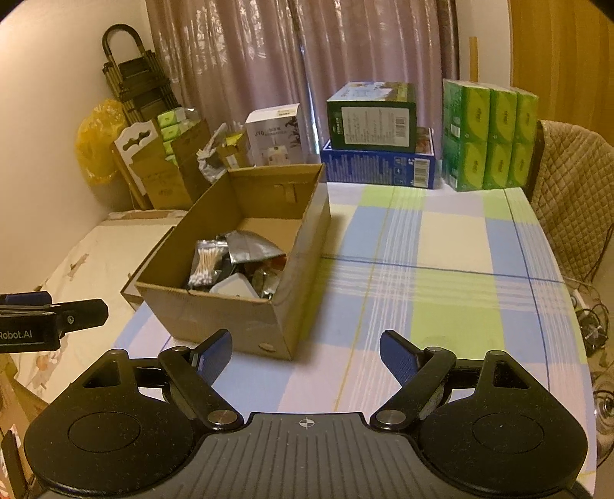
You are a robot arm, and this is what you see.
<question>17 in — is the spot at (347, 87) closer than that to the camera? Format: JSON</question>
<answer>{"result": false}</answer>
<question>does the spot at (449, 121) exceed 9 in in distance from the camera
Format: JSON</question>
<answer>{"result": true}</answer>
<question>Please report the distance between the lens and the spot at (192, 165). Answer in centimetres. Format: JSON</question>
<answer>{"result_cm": 127.4}</answer>
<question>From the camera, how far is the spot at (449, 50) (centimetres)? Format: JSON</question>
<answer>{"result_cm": 100.9}</answer>
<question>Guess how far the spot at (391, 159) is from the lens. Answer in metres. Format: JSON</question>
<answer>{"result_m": 0.621}</answer>
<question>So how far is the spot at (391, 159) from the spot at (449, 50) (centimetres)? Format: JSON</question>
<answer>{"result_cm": 106.6}</answer>
